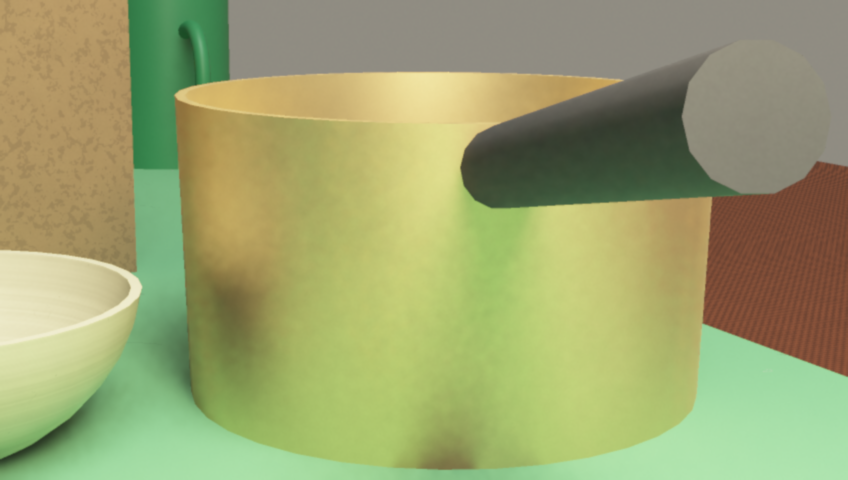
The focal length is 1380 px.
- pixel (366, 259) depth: 0.367 m
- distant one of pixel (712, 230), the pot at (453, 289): Pixel (712, 230)
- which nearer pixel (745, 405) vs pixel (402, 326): Pixel (402, 326)
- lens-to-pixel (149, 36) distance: 0.895 m
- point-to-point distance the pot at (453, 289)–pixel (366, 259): 0.024 m
